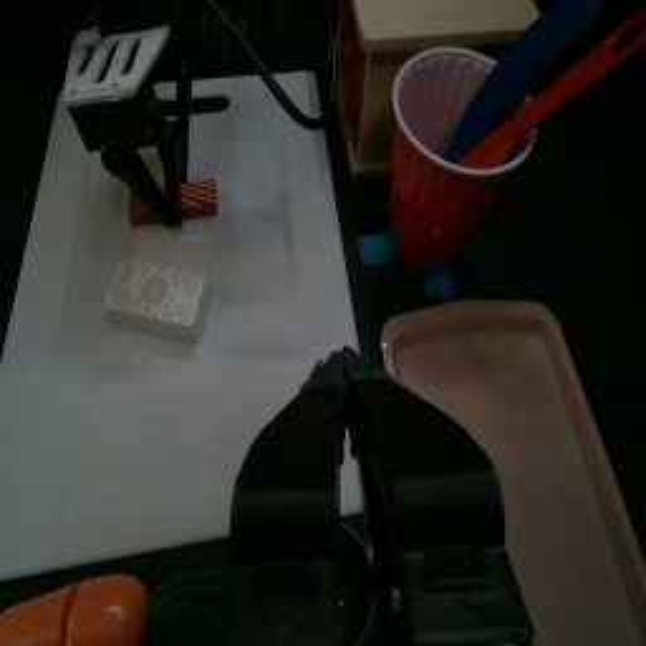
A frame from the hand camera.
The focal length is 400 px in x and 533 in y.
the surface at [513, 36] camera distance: 30.5 centimetres
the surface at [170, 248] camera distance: 34.5 centimetres
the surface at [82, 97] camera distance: 26.2 centimetres
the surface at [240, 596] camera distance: 6.9 centimetres
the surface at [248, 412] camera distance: 29.1 centimetres
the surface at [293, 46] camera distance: 46.6 centimetres
